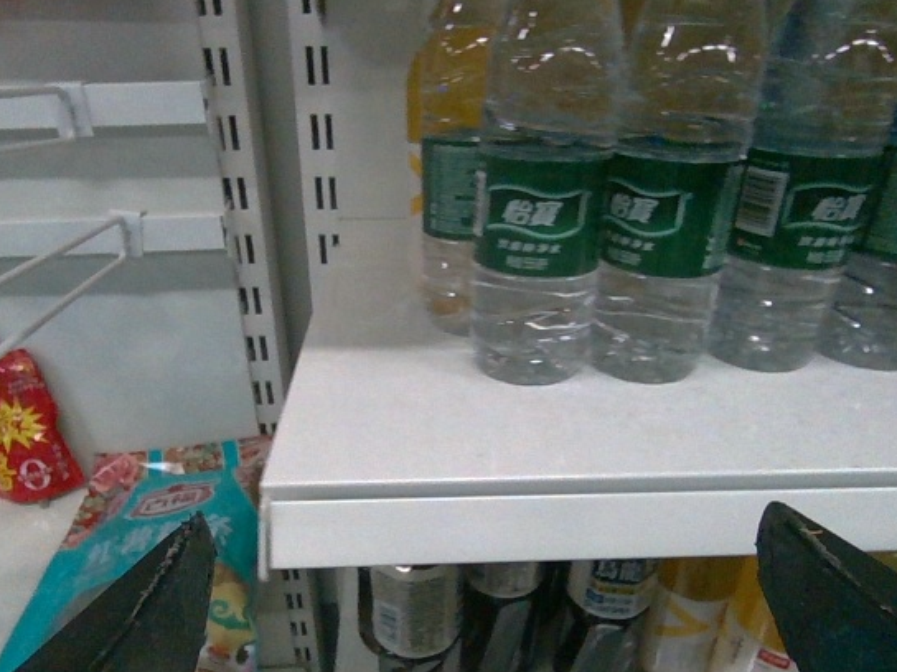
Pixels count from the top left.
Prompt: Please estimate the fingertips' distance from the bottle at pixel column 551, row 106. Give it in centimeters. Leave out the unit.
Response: 24.4

